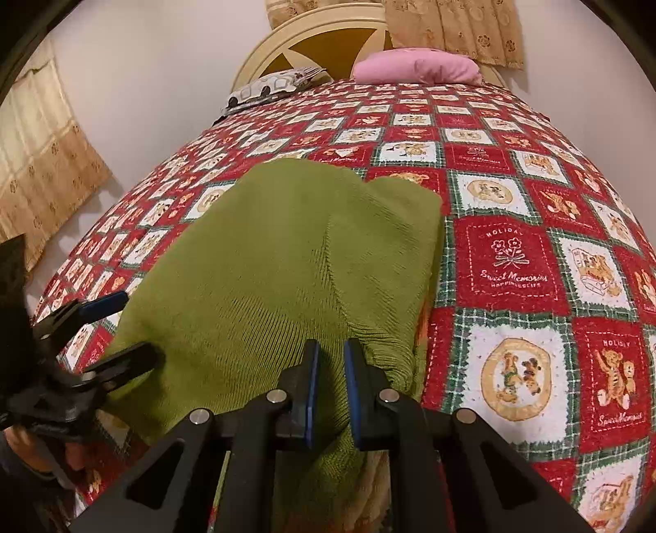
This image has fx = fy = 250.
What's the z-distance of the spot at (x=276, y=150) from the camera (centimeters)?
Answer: Estimated at 42 cm.
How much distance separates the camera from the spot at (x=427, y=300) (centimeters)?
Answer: The spot at (x=427, y=300) sits about 15 cm away.
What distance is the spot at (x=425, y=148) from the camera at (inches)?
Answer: Depth: 11 in.
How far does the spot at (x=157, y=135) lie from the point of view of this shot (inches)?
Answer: Roughly 57 in from the viewpoint.
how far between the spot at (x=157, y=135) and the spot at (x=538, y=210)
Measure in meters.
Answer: It's about 2.37 m.
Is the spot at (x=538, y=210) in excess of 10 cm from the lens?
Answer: yes
